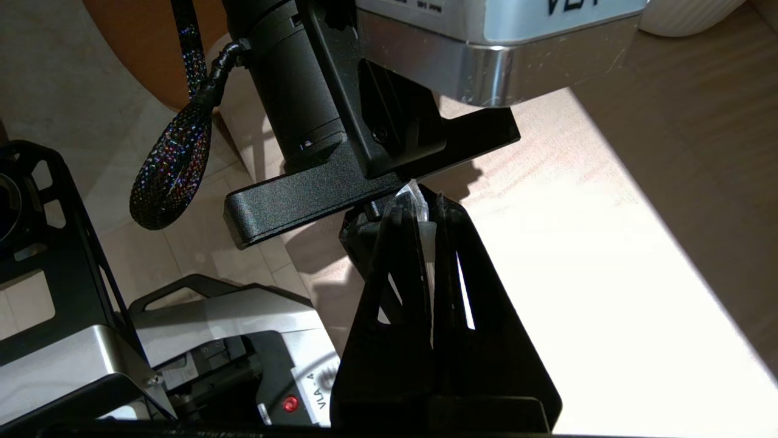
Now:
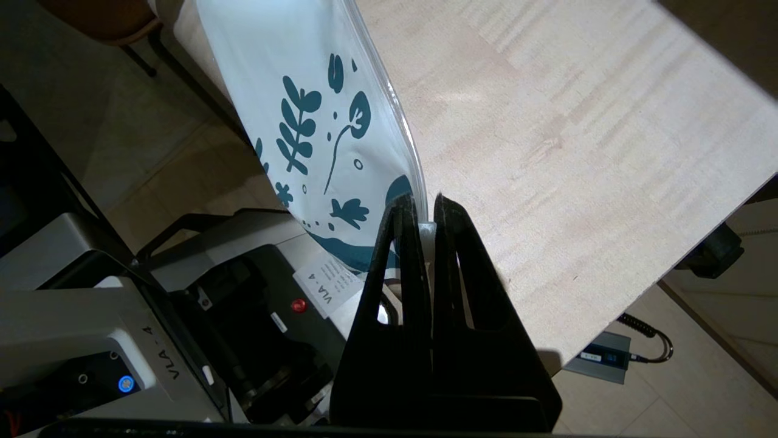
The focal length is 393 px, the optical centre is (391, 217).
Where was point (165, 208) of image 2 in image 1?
[167, 242]
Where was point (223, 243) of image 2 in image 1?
[227, 317]
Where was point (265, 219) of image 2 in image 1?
[276, 303]
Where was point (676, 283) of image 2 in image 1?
out of view
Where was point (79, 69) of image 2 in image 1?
[116, 79]
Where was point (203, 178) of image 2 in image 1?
[215, 222]
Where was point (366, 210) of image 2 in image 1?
out of view
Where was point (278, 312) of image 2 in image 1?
[266, 405]
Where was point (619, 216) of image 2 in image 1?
out of view
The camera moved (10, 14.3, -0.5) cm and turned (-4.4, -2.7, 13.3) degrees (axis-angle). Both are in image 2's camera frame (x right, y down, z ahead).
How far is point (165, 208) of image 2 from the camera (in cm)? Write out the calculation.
Match in image 1: (167, 242)
Lens distortion: small
Without the rotation = (167, 242) rotated by (4.4, 2.7, -13.3) degrees = (200, 259)
Parallax in y = 259 − 208 = 51 px
Pixels from centre = 259 − 217 = 42 px
Depth = (focal length × move down − pixels from centre × move ahead) / parallax = (393 × 14.3 − 42 × (-0.5)) / 51 = (5619.9 − (-21)) / 51 = 5640.9 / 51 = 110.6 cm
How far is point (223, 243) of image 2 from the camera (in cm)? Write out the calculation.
Match in image 1: (227, 317)
Lens distortion: small
Without the rotation = (227, 317) rotated by (4.4, 2.7, -13.3) degrees = (274, 316)
Parallax in y = 316 − 243 = 73 px
Pixels from centre = 316 − 217 = 99 px
Depth = (focal length × move down − pixels from centre × move ahead) / parallax = (393 × 14.3 − 99 × (-0.5)) / 73 = (5619.9 − (-49.5)) / 73 = 5669.4 / 73 = 77.7 cm
